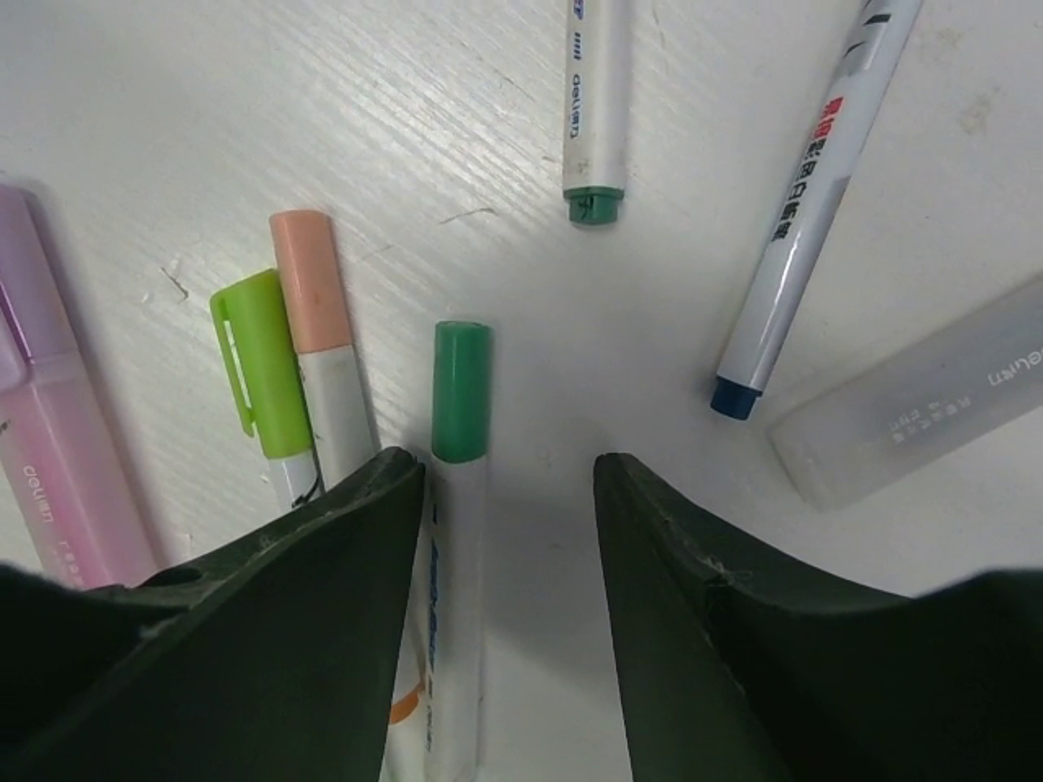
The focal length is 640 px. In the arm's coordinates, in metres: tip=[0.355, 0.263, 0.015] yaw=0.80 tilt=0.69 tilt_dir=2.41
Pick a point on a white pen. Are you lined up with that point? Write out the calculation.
White pen: pixel (448, 619)
Going straight down, the gripper lands at: (507, 463)
Offset right in the image ≈ -0.014 m
Offset up in the image ≈ -0.037 m
Image right, in the arm's axes = (cos(yaw), sin(yaw)) = (cos(0.80), sin(0.80)) = (0.697, 0.717)
Image up, in the arm's axes = (-sin(yaw), cos(yaw)) = (-0.717, 0.697)
Move = offset right * image right + offset up * image up = -0.014 * (0.697, 0.717) + (-0.037) * (-0.717, 0.697) = (0.017, -0.036) m
New position = tip + move = (0.355, 0.263) + (0.017, -0.036) = (0.372, 0.227) m
Distance to move = sqrt(0.017^2 + (-0.036)^2) = 0.040 m
Lined up (within 0.02 m)? 0.040 >= 0.02, so no
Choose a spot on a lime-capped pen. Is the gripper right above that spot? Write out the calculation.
Lime-capped pen: pixel (263, 383)
Going straight down, the gripper lands at: (507, 463)
Offset right in the image ≈ -0.053 m
Offset up in the image ≈ 0.021 m
Image right, in the arm's axes = (cos(yaw), sin(yaw)) = (cos(0.80), sin(0.80)) = (0.697, 0.717)
Image up, in the arm's axes = (-sin(yaw), cos(yaw)) = (-0.717, 0.697)
Move = offset right * image right + offset up * image up = -0.053 * (0.697, 0.717) + 0.021 * (-0.717, 0.697) = (-0.052, -0.023) m
New position = tip + move = (0.355, 0.263) + (-0.052, -0.023) = (0.303, 0.240) m
Distance to move = sqrt((-0.052)^2 + (-0.023)^2) = 0.057 m
Lined up (within 0.02 m)? 0.057 >= 0.02, so no
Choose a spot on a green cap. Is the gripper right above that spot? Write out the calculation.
Green cap: pixel (460, 393)
Going straight down, the gripper lands at: (507, 463)
Offset right in the image ≈ -0.010 m
Offset up in the image ≈ 0.019 m
Image right, in the arm's axes = (cos(yaw), sin(yaw)) = (cos(0.80), sin(0.80)) = (0.697, 0.717)
Image up, in the arm's axes = (-sin(yaw), cos(yaw)) = (-0.717, 0.697)
Move = offset right * image right + offset up * image up = -0.010 * (0.697, 0.717) + 0.019 * (-0.717, 0.697) = (-0.021, 0.006) m
New position = tip + move = (0.355, 0.263) + (-0.021, 0.006) = (0.334, 0.269) m
Distance to move = sqrt((-0.021)^2 + 0.006^2) = 0.022 m
Lined up (within 0.02 m)? 0.022 >= 0.02, so no
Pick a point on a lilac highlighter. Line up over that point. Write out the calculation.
Lilac highlighter: pixel (49, 442)
Going straight down, the gripper lands at: (507, 463)
Offset right in the image ≈ -0.101 m
Offset up in the image ≈ 0.008 m
Image right, in the arm's axes = (cos(yaw), sin(yaw)) = (cos(0.80), sin(0.80)) = (0.697, 0.717)
Image up, in the arm's axes = (-sin(yaw), cos(yaw)) = (-0.717, 0.697)
Move = offset right * image right + offset up * image up = -0.101 * (0.697, 0.717) + 0.008 * (-0.717, 0.697) = (-0.076, -0.067) m
New position = tip + move = (0.355, 0.263) + (-0.076, -0.067) = (0.279, 0.196) m
Distance to move = sqrt((-0.076)^2 + (-0.067)^2) = 0.101 m
Already lined up (within 0.02 m)? 0.101 >= 0.02, so no
